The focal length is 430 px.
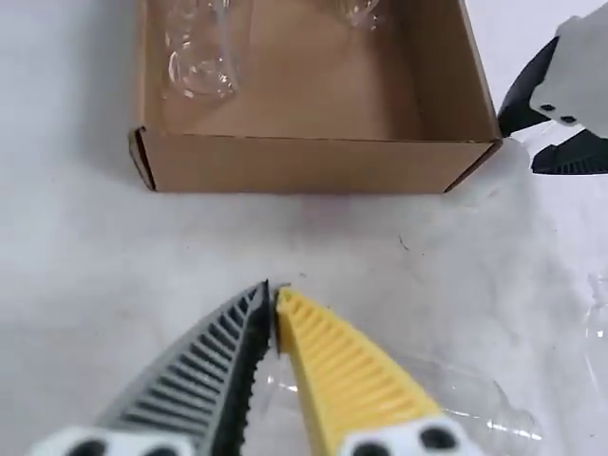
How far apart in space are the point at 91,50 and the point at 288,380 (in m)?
0.19

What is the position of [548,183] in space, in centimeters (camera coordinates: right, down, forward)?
(13.3, -2.5, 23.6)

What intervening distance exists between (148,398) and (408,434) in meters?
0.05

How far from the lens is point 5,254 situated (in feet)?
0.58

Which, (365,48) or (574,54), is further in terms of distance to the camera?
(365,48)

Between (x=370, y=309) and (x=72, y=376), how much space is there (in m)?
0.12

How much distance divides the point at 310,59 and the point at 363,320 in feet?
0.51

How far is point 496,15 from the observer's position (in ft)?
0.93

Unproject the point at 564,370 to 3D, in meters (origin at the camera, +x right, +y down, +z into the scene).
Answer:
(0.120, 0.066, 0.199)

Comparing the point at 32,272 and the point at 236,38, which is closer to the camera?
the point at 32,272

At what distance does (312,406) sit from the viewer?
0.09 meters

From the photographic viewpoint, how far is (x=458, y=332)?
0.20m

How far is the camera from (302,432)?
173 millimetres

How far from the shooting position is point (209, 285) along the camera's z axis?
18.5cm

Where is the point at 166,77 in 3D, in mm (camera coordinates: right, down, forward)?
(-73, -79, 224)

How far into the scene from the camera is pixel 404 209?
217mm

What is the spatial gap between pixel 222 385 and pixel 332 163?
0.394 feet

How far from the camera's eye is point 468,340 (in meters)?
0.20

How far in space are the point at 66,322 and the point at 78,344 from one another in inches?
0.41

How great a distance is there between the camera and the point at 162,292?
0.593 feet
